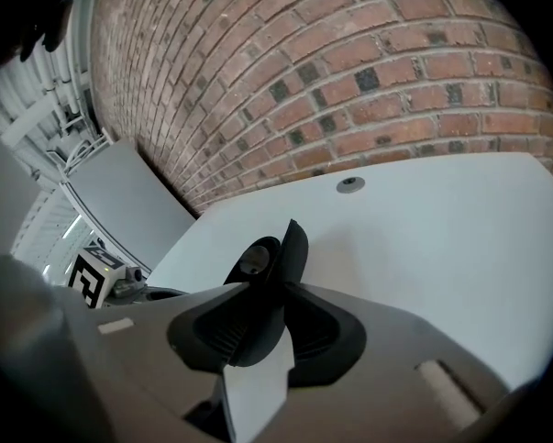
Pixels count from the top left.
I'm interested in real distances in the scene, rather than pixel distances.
distance from the spot at pixel column 335, row 152 to the spot at pixel column 159, row 199?
Answer:
approximately 1.057 m
The spot at pixel column 335, row 152 closer than 0.71 m to the lens?
Answer:
yes
Depth reading at the spot at pixel column 155, row 228?
Answer:
approximately 0.743 m
